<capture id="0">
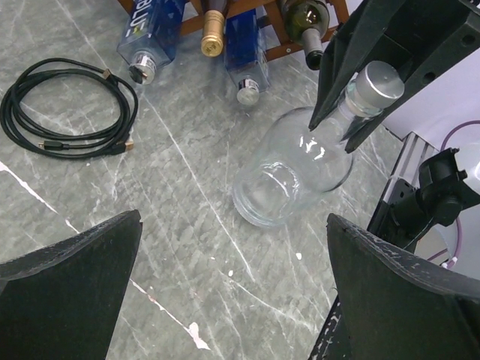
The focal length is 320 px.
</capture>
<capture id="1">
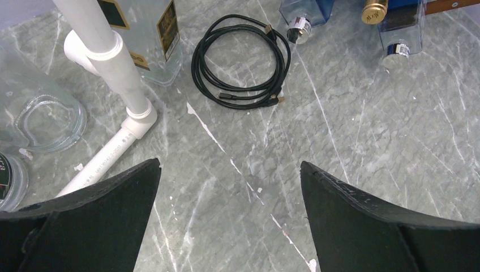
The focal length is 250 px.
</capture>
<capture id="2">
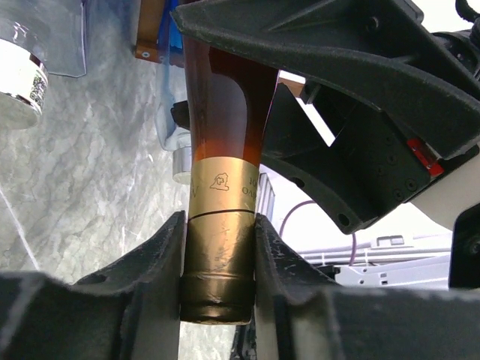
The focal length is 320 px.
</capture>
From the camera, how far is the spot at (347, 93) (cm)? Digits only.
12.7
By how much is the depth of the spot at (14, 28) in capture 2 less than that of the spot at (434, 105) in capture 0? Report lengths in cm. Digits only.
58.0
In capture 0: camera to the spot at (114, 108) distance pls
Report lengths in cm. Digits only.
48.0
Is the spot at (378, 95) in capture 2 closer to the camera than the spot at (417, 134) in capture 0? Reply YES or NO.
YES
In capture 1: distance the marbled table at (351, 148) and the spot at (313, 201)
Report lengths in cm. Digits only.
31.2
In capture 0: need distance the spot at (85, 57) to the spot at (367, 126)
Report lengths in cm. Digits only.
45.9
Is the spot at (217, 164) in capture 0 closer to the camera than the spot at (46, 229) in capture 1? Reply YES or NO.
NO
